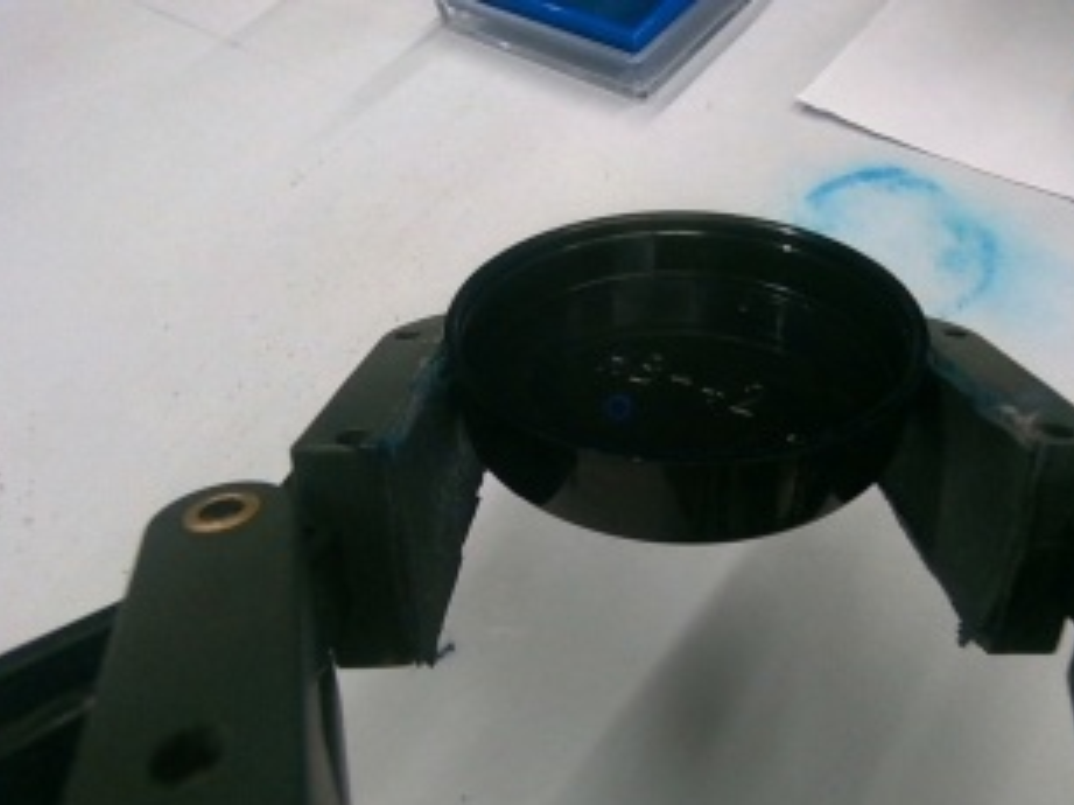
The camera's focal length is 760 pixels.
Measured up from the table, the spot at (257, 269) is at 0.0 inches.
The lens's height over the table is 5.4 inches.
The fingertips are 1.9 inches off the table.
